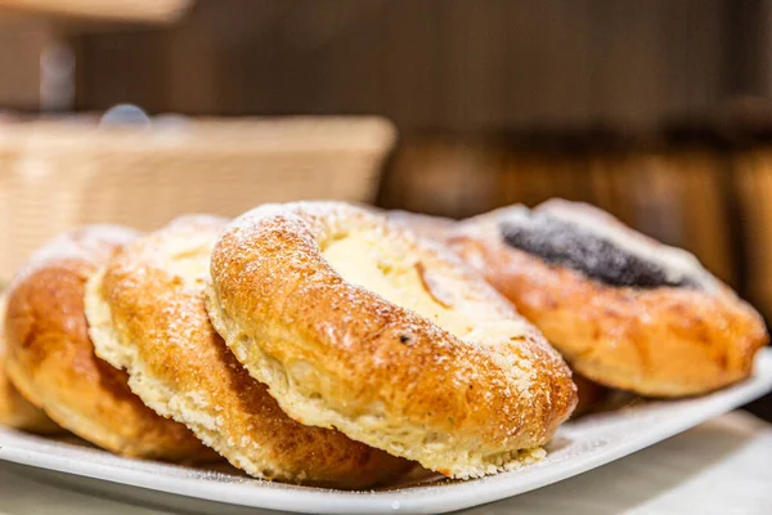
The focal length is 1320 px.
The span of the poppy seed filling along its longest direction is 71 millimeters.
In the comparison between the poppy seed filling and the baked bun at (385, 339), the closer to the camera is the baked bun.
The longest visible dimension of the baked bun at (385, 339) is 99 millimeters.
